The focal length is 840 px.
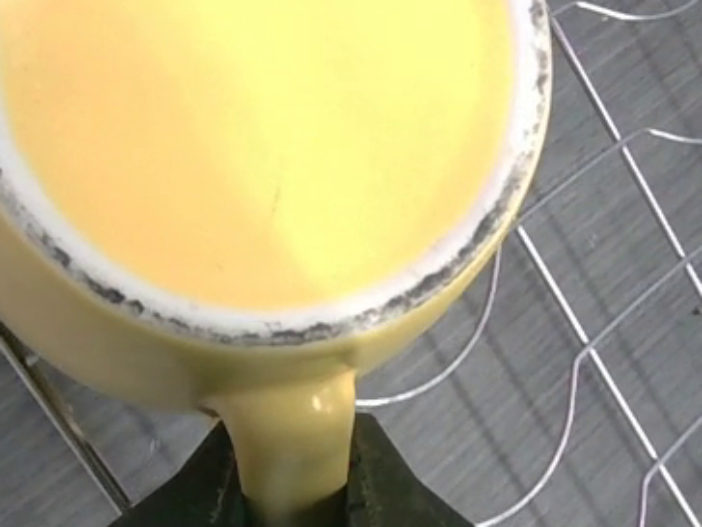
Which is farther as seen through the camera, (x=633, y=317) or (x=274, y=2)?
(x=633, y=317)

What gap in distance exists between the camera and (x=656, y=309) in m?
0.289

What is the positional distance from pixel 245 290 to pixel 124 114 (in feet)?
0.075

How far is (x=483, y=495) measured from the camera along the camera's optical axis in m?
0.257

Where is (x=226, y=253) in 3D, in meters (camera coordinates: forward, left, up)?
(0.090, 0.014, 0.001)

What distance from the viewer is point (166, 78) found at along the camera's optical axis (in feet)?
0.302

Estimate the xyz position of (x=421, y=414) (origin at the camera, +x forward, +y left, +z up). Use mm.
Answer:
(252, -21, -46)

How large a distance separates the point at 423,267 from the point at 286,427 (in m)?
0.026

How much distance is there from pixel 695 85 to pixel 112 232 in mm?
268

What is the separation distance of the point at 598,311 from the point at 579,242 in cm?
2.4

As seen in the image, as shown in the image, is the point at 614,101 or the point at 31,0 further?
the point at 614,101

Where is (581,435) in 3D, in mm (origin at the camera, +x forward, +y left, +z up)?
(272, -75, -56)

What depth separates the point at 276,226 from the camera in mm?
92

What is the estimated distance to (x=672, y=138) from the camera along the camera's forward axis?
0.977ft

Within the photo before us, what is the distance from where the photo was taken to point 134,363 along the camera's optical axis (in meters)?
0.095

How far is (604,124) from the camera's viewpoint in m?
0.288

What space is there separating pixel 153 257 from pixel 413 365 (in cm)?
17.3

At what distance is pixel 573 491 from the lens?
0.883 feet

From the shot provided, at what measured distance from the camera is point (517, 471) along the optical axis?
0.861 feet

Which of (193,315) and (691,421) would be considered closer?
(193,315)
